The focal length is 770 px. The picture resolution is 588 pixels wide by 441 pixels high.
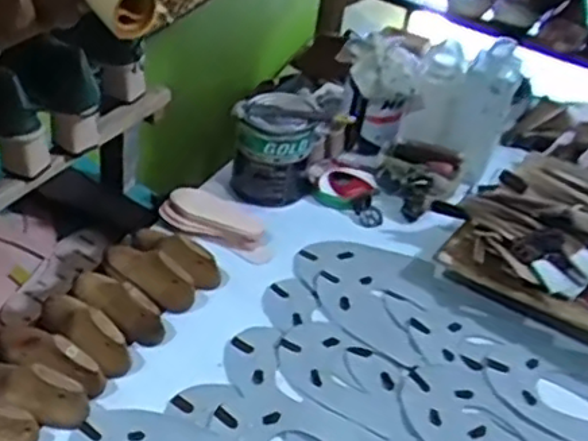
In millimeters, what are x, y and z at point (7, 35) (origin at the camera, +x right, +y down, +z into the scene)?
(-297, -192, 769)

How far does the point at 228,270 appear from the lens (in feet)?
3.20

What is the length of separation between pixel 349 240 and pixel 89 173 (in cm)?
50.0

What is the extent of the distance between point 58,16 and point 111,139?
1.376 feet

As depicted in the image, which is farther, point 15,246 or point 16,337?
point 15,246

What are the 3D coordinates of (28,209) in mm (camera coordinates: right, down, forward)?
(-432, -18, 1214)

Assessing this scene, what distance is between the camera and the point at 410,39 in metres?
1.83

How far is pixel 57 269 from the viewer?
111.4cm

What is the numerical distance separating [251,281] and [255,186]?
0.18 metres

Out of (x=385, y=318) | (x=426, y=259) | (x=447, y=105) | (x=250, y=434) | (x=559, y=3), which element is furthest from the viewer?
(x=559, y=3)

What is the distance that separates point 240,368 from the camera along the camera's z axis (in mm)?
855

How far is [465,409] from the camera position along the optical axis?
864 millimetres

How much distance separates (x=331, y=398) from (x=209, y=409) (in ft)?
0.44

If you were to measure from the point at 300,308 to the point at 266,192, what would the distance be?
225 millimetres

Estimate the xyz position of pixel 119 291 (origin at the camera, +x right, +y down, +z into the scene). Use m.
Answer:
(-0.196, 0.081, 0.846)

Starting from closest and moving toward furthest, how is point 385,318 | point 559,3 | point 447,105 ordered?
point 385,318, point 447,105, point 559,3

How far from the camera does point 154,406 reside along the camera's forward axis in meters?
0.80

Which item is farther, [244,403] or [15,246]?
[15,246]

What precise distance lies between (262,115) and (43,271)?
0.40m

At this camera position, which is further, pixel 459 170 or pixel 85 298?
pixel 459 170

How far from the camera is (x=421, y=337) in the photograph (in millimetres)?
935

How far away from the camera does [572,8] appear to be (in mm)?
1434

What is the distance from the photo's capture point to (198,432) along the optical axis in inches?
30.78
